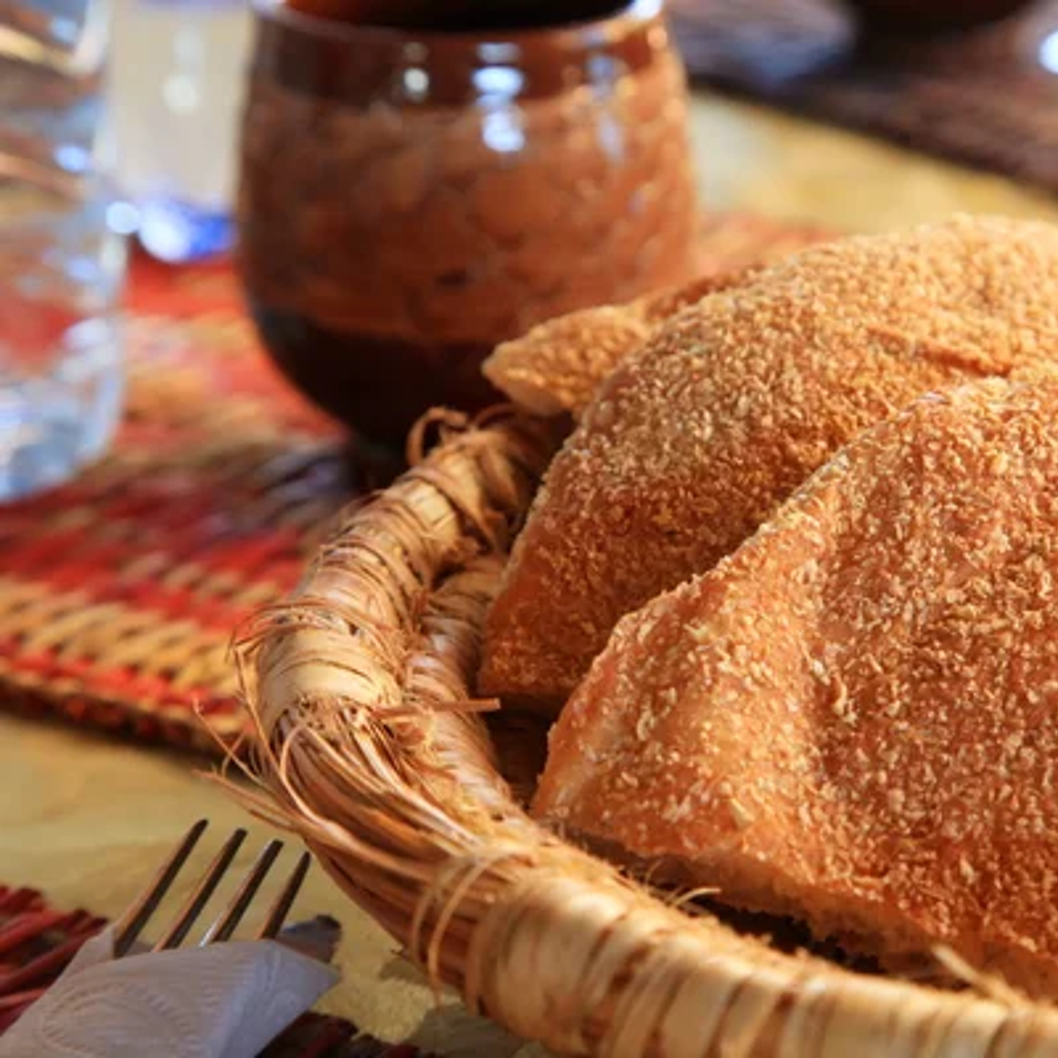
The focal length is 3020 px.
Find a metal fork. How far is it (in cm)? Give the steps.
Pixel: (207, 890)
Endpoints: (117, 924), (310, 860)
Size in pixels = √((310 − 117)² + (924 − 860)²) = 203 px
Actual size ≈ 2.4 cm
Distance = focal length × actual size ÷ size in pixels = 3020 × 2.4 ÷ 203 = 35.7 cm
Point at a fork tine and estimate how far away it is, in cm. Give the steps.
Pixel: (154, 892)
Endpoints: (112, 956), (204, 821)
Size in pixels = √((204 − 112)² + (956 − 821)²) = 163 px
Actual size ≈ 2.0 cm
Distance = focal length × actual size ÷ size in pixels = 3020 × 2.0 ÷ 163 = 37.1 cm
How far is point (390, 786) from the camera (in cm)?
31.5
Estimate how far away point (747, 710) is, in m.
0.322
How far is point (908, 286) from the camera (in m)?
0.374
